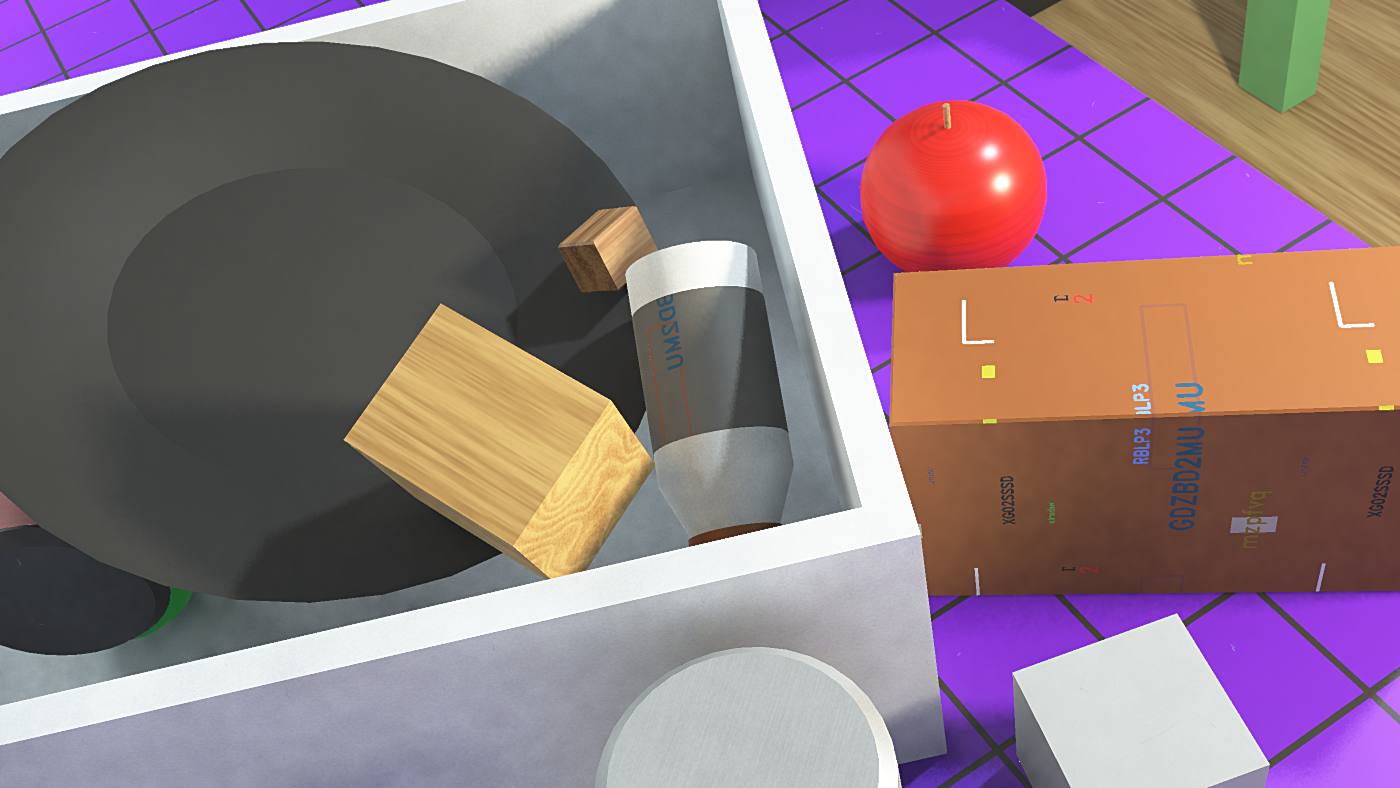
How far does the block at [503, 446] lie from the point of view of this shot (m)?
0.402
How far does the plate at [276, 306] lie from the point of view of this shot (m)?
0.506
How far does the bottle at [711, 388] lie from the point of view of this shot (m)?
0.458
